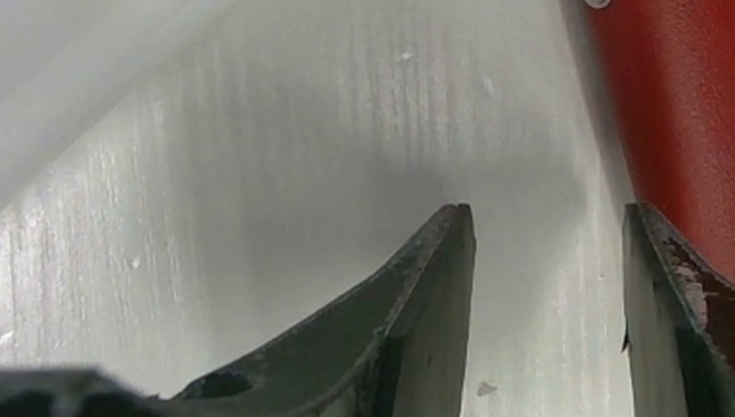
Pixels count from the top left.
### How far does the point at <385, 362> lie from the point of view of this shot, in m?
0.08

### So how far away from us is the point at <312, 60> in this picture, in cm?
14

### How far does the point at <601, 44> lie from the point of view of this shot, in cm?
15

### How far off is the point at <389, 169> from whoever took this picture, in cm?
15

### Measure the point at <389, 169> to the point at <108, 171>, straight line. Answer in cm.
4

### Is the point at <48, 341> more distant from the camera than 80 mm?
Yes.

